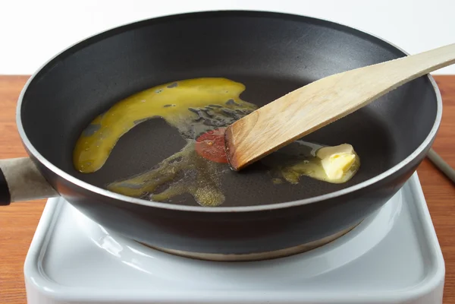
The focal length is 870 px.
Q1. Is the black non-stick pan interior nearer the camera than the butter pat, or is it the reverse?
A1. The butter pat.

Q2. Is pixel (x=82, y=162) nearer the camera than the pan rim, or is it the reverse?
A2. The pan rim.

Q3. What's the length of the vector from the butter pat at (x=337, y=159) to the black non-stick pan interior at (x=236, y=60) in millimeters? A rough figure will do.
A3. 165 mm.

Q4. What is the Euclidean distance between pixel (x=82, y=162) and the pan rim at (x=219, y=210) in millimeters? A rough figure will do.
A4. 171 mm.

Q5. Pixel (x=81, y=254) is how far from the camera in millimeters? A rough figure will do.
A5. 534 mm.

Q6. If you measured straight from pixel (x=81, y=254) to pixel (x=305, y=114) with a ruler, what would you get in millimeters? A rough figure will do.
A6. 173 mm.

Q7. For this image, determine the depth of pixel (x=305, y=114). (Unit: millimeters) A rough figure will do.
A7. 582 mm.

Q8. Tell me how far into the scene pixel (x=453, y=208) sits, measured from the camera. (Unit: millimeters) A rough figure will do.
A8. 609 mm.

